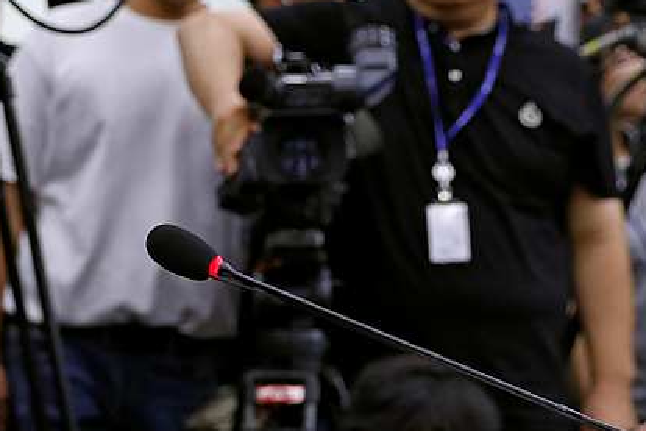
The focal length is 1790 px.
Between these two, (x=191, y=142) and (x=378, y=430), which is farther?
(x=191, y=142)

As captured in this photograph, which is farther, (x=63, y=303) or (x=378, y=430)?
(x=63, y=303)

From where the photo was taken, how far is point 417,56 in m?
2.90

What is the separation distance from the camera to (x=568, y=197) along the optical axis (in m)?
2.96

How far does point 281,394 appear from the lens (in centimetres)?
252

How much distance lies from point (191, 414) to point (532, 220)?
24.2 inches

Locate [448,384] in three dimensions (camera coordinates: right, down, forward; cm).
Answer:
(17, 23, 245)

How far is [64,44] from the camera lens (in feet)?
9.83

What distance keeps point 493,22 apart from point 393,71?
1.42 feet

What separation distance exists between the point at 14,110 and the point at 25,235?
0.34 m

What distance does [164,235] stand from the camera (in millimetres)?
1457

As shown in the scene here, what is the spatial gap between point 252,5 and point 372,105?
885 mm

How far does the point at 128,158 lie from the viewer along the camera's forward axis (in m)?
2.92

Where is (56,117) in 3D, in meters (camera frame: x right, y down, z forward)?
(-0.44, -0.16, 2.97)

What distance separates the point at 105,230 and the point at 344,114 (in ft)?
1.89

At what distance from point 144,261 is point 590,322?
744 mm

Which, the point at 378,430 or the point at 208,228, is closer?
the point at 378,430

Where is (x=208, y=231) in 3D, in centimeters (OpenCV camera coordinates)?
(-18, 3, 286)

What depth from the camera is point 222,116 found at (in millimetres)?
2677

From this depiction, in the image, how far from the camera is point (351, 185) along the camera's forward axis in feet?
9.24

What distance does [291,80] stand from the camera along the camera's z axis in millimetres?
2453
